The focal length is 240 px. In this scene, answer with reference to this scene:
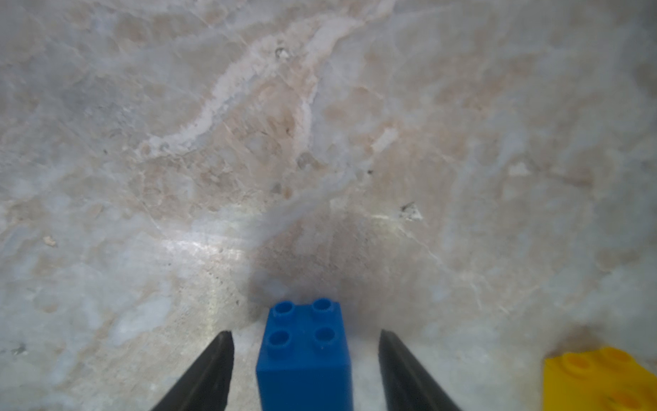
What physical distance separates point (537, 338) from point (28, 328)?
0.238 m

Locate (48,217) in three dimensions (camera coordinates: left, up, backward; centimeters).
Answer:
(11.7, -0.5, -8.9)

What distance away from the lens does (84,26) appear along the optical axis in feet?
0.251

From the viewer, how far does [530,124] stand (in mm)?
96

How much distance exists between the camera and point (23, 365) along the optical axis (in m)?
0.103

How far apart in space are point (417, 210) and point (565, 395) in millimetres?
102

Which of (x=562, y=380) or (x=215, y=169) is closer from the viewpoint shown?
(x=215, y=169)

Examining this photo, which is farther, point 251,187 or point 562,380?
point 562,380

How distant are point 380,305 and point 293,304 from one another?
39 mm

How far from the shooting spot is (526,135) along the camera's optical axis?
97mm

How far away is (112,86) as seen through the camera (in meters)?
0.081

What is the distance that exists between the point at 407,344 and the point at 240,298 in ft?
0.262

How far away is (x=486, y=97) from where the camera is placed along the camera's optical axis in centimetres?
9.3

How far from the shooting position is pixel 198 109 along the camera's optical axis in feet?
0.281

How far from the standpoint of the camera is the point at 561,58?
9.2 cm

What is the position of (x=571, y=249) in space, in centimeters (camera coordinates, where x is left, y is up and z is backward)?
(-10.0, -1.7, -10.9)

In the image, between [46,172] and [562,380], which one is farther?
[562,380]

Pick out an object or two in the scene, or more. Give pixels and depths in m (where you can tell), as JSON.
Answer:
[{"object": "blue four-stud brick", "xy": [304, 364], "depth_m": 0.082}, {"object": "yellow brick", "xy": [607, 386]}]
